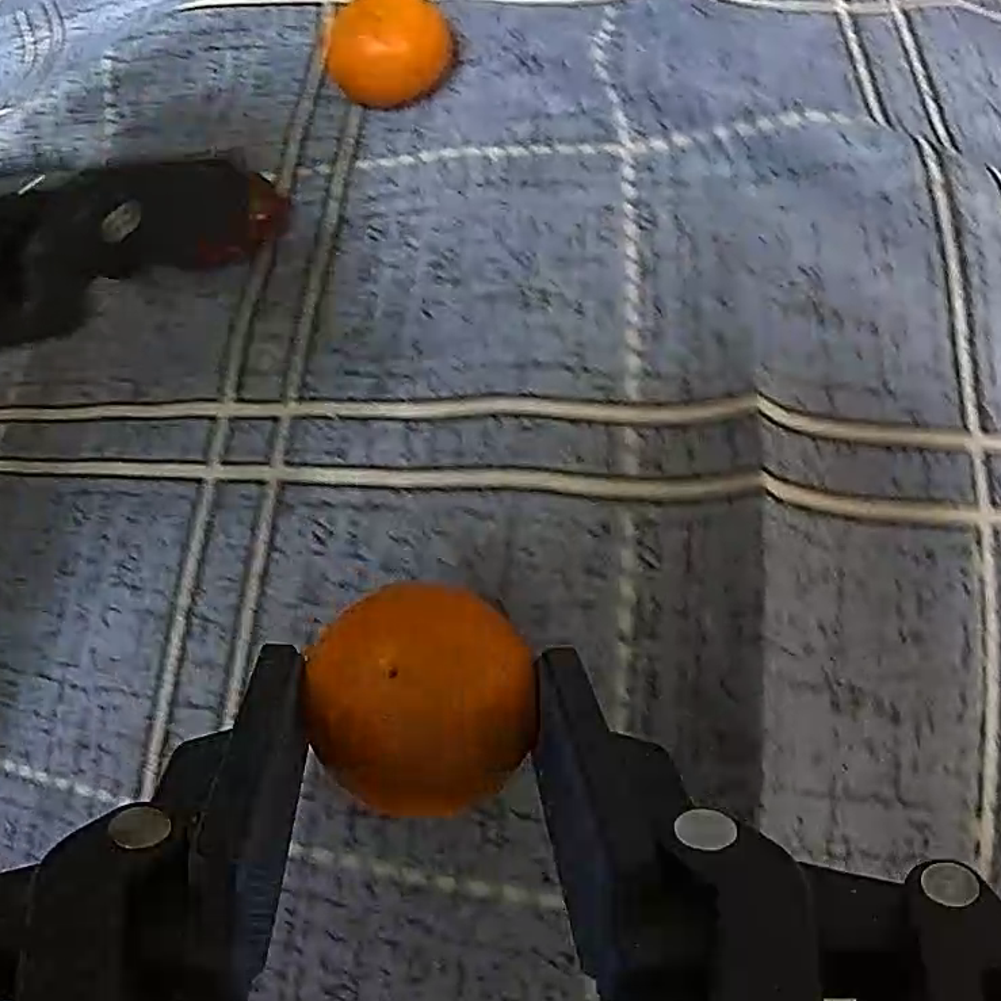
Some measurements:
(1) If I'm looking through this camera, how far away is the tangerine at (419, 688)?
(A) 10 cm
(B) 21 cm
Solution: (A) 10 cm
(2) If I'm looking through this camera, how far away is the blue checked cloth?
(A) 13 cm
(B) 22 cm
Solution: (A) 13 cm
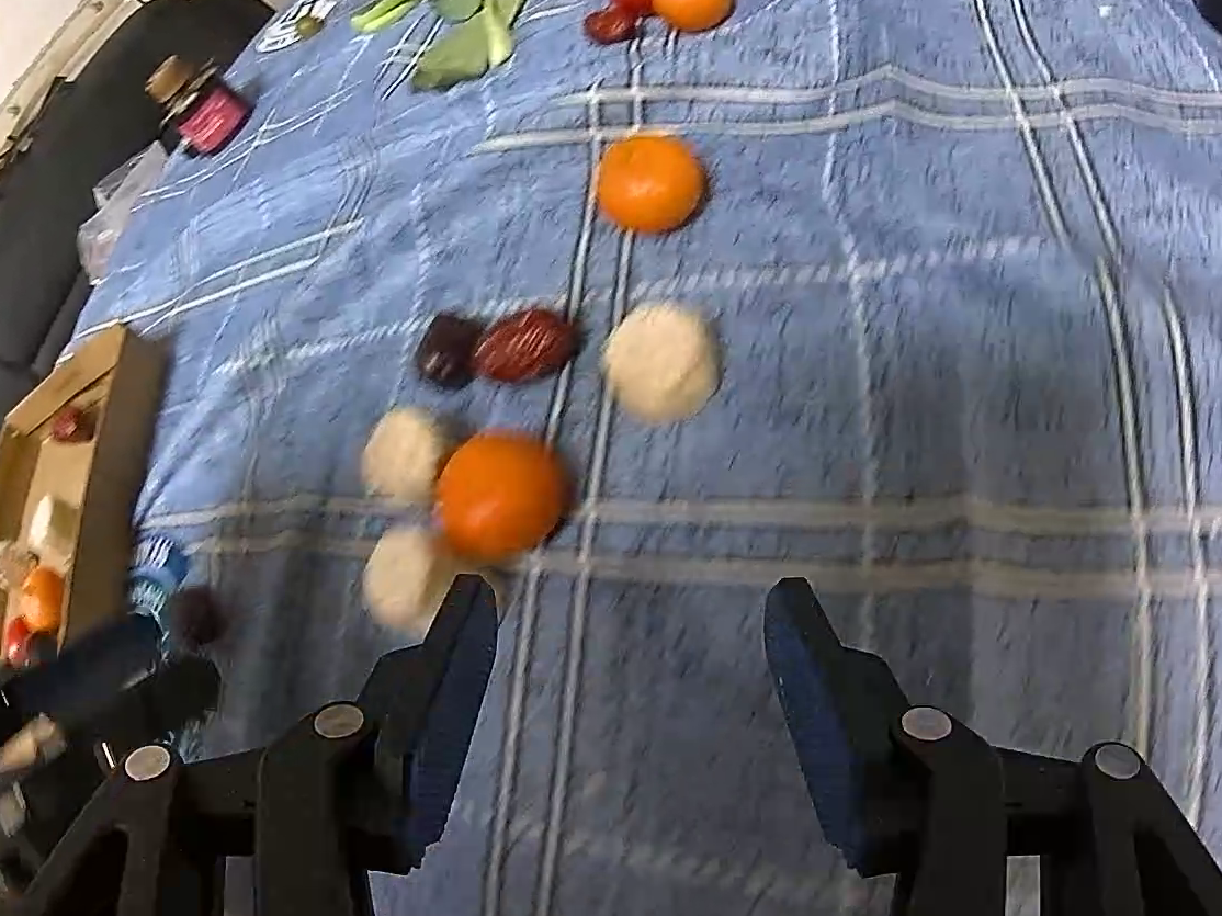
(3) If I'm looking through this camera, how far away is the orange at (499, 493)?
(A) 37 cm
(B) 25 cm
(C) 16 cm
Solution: (C) 16 cm
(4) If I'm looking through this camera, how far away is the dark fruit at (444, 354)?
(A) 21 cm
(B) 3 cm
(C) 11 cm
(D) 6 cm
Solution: (A) 21 cm
